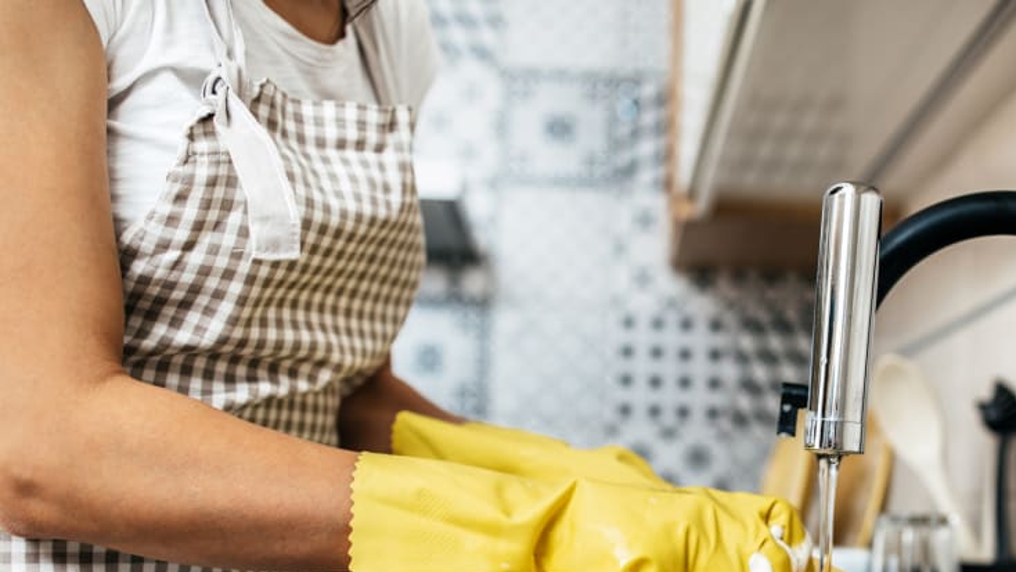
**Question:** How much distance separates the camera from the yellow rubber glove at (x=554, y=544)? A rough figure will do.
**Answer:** 30 inches.

